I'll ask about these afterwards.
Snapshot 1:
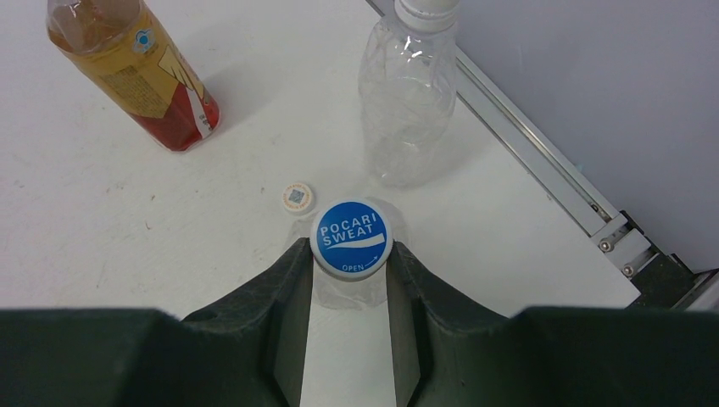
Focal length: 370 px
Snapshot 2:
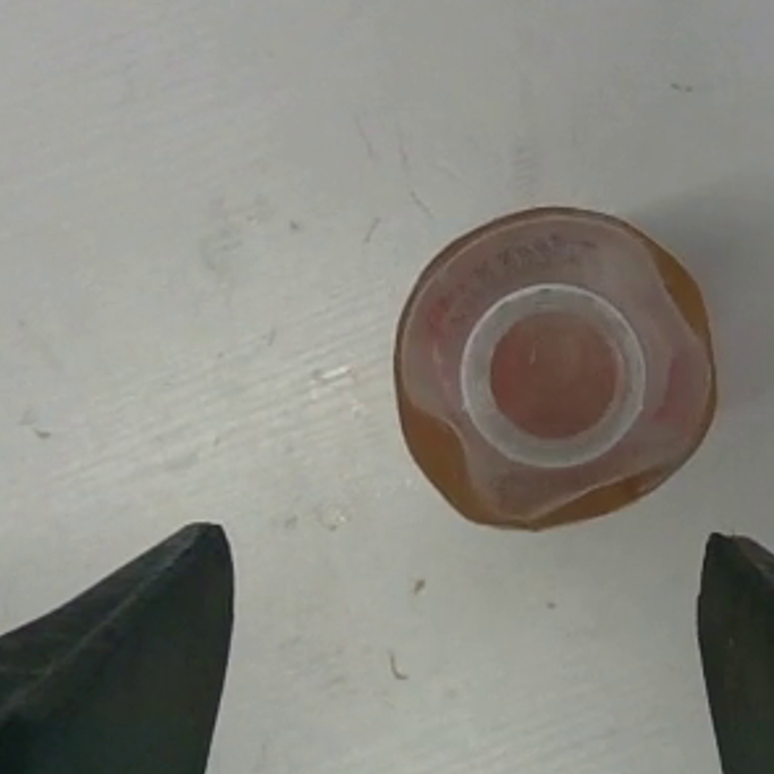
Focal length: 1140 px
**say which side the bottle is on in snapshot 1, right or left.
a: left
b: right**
a

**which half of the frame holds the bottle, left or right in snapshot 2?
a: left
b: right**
b

